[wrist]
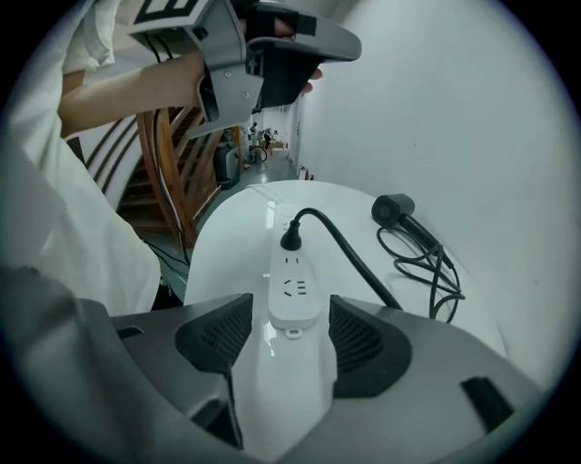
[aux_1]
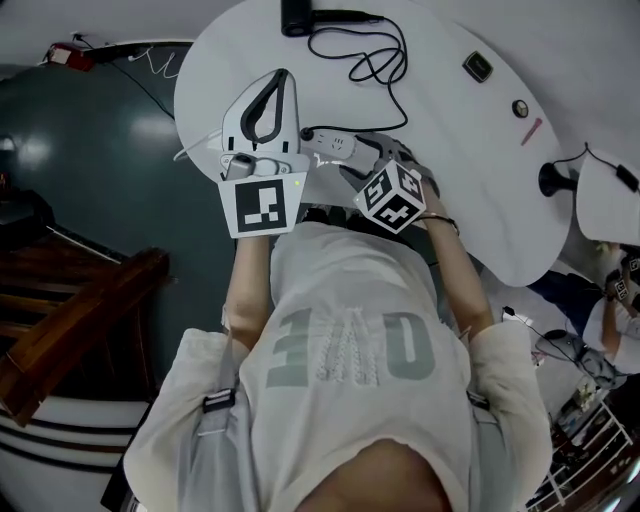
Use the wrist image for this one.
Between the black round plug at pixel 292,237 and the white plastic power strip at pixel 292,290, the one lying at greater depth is the black round plug.
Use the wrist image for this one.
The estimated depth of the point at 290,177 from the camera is 277.2 centimetres.
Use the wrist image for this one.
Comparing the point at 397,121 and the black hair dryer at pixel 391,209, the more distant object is the point at 397,121.
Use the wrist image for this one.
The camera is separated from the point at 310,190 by 40.4 centimetres.
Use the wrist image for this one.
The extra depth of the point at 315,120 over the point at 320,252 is 130.7 centimetres.
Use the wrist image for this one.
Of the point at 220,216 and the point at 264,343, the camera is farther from the point at 220,216.
